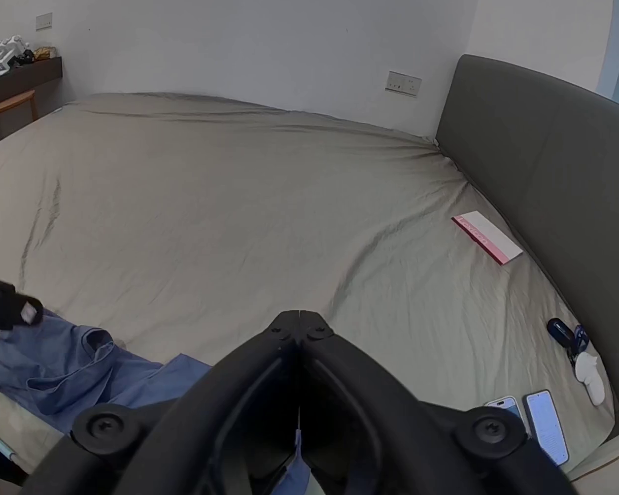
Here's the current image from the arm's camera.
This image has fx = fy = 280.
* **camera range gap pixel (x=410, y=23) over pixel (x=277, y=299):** 19 inches
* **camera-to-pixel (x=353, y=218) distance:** 27 inches
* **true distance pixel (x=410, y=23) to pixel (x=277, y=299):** 53 inches
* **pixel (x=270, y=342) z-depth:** 4 inches
